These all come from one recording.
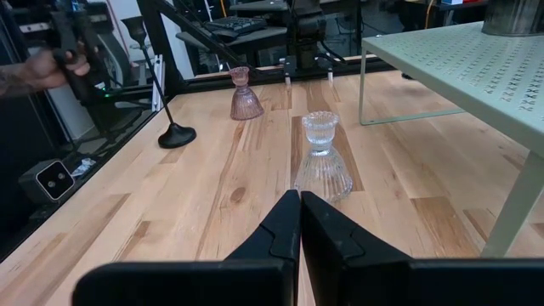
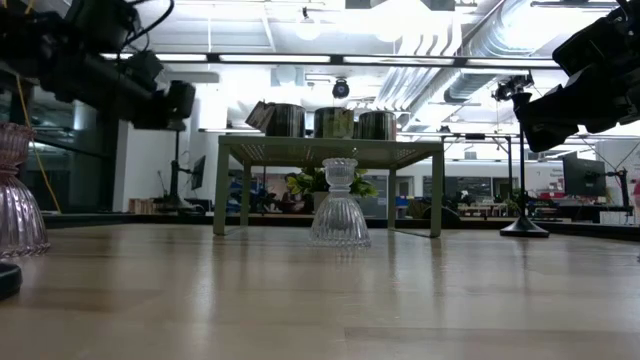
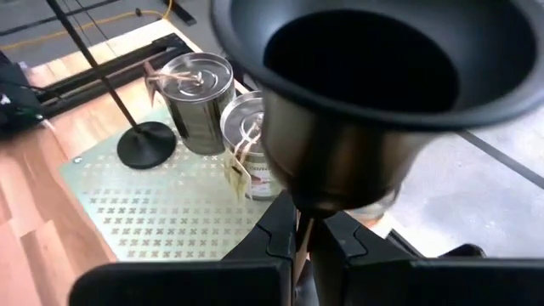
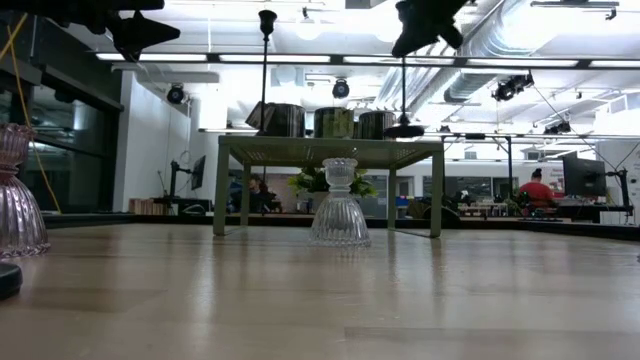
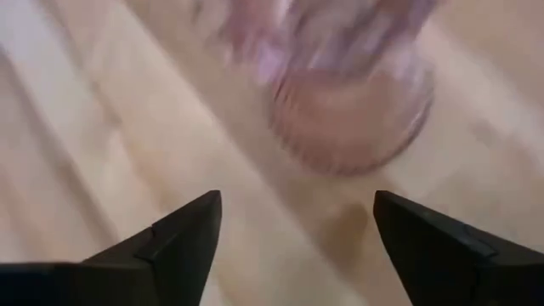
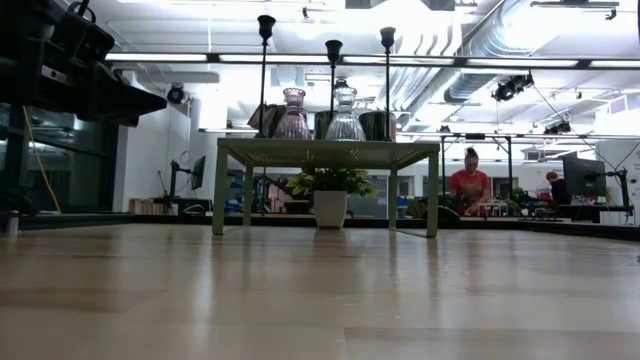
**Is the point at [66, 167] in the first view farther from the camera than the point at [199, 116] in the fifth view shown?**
yes

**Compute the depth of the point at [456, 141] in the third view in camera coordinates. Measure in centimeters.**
151.2 centimetres

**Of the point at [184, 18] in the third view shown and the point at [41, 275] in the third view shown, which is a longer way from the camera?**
the point at [184, 18] in the third view shown

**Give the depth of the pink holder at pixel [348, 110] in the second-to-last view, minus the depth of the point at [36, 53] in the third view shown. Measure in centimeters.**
-171.0 centimetres

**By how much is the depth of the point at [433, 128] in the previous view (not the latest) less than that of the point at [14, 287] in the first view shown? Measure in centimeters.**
16.0 centimetres

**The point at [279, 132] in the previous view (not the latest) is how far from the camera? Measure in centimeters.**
13.5 centimetres

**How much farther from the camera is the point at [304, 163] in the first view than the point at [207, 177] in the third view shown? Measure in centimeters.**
5.4 centimetres

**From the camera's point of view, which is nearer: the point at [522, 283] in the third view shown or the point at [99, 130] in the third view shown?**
the point at [522, 283] in the third view shown

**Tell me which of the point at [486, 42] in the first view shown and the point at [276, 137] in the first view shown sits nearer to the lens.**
the point at [486, 42] in the first view shown

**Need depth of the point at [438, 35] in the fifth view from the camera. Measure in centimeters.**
11.5 centimetres

